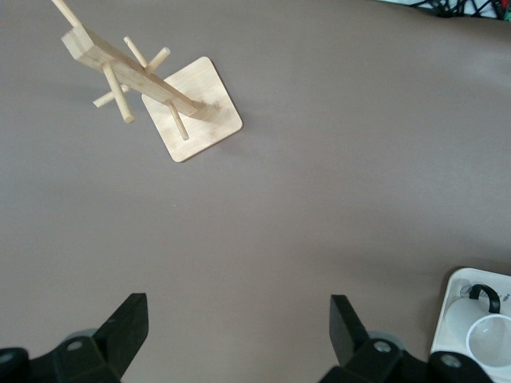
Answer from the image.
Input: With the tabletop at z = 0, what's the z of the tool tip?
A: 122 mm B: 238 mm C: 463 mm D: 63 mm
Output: C
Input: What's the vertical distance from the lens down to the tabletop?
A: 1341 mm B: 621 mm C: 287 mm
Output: B
